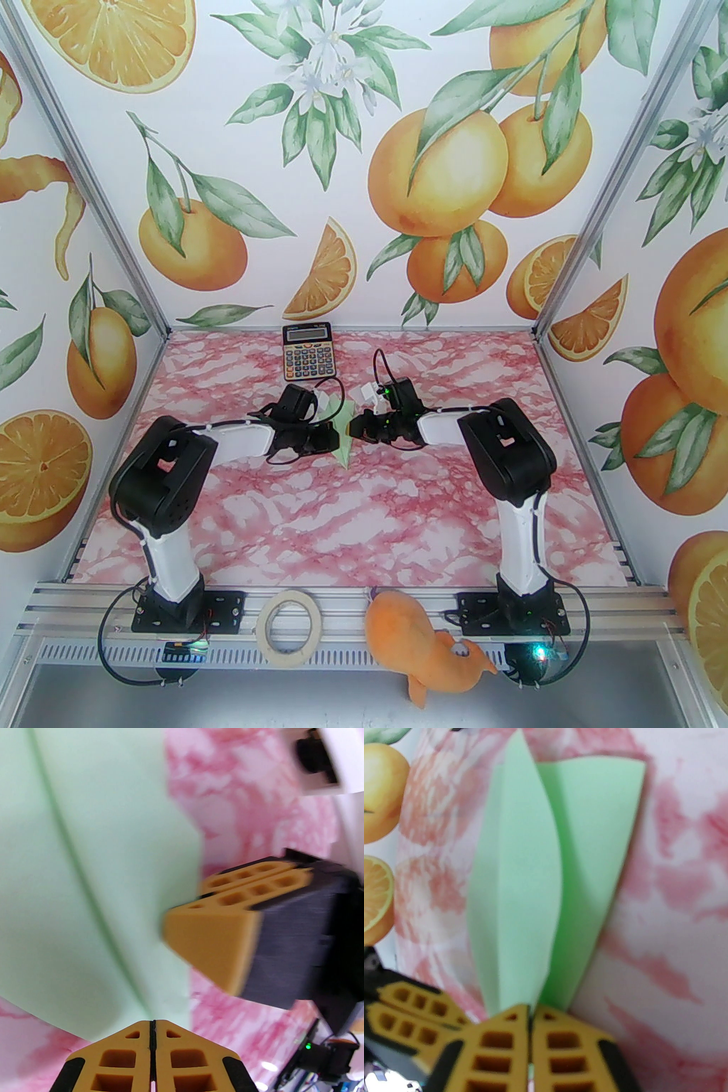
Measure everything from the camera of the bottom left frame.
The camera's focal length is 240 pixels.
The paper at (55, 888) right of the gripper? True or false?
false
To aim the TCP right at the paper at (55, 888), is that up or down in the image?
Shift up, then it points at the paper at (55, 888).
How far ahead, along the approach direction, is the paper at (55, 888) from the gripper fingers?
It's 1.7 cm.
